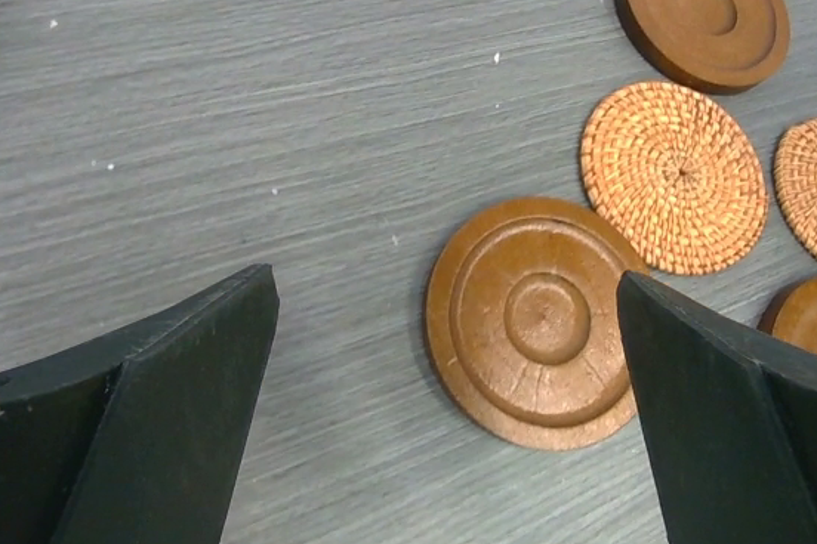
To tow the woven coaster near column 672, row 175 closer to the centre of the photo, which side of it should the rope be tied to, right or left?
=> Left
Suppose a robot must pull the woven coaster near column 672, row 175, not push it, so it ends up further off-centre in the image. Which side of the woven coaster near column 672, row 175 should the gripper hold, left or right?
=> Right
